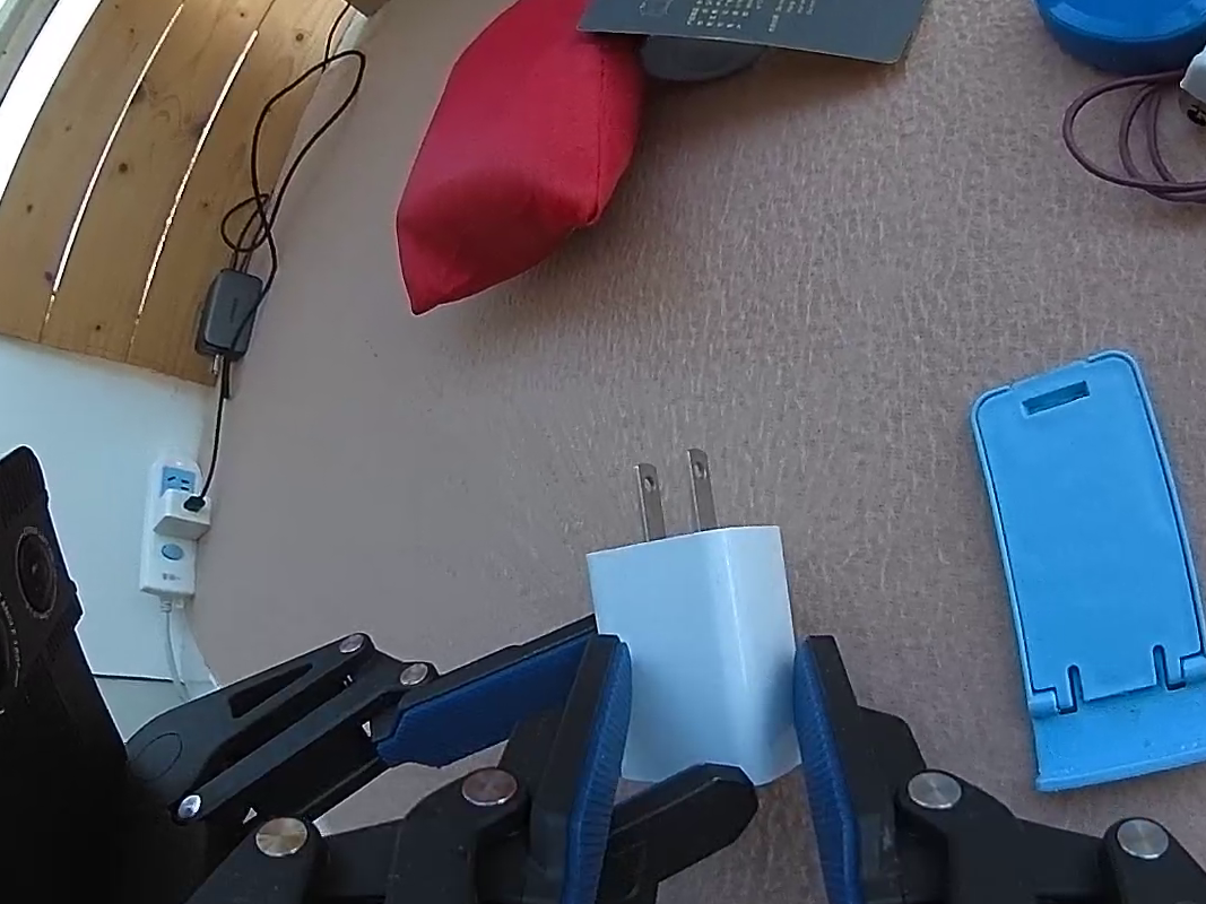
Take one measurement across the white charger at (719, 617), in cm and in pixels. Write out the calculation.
Physical size ~ 3.3 cm
Edges: (604, 633), (790, 608)
Size in the image = sqrt((790 - 604)**2 + (633 - 608)**2) = 188 px
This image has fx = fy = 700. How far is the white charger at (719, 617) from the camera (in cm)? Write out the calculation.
Depth = focal length * physical size / size in the image = 700 * 3.3 / 188 = 12.3 cm
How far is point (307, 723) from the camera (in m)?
0.122
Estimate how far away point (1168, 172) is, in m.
0.119
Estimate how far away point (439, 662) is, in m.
0.242
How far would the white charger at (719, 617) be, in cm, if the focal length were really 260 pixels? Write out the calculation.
Depth = focal length * physical size / size in the image = 260 * 3.3 / 188 = 4.6 cm
